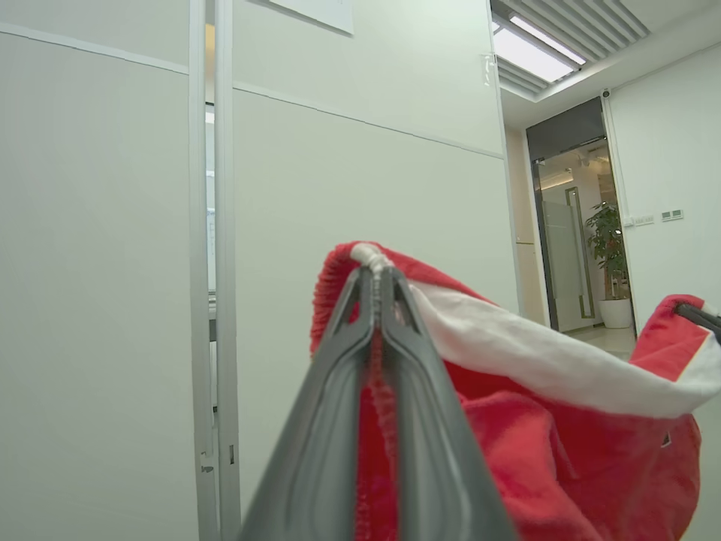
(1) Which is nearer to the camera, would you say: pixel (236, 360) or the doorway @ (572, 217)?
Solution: Pixel (236, 360) is nearer the lens.
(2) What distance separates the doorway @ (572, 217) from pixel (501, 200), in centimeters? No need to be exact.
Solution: Around 312 centimeters.
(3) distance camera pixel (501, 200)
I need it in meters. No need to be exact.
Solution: It's roughly 1.29 meters from the lens.
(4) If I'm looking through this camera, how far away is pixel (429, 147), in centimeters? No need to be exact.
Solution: It's 112 centimeters away.
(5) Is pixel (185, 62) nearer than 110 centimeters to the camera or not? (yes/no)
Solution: Yes
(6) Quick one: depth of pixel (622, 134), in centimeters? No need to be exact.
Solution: I'd say 326 centimeters.
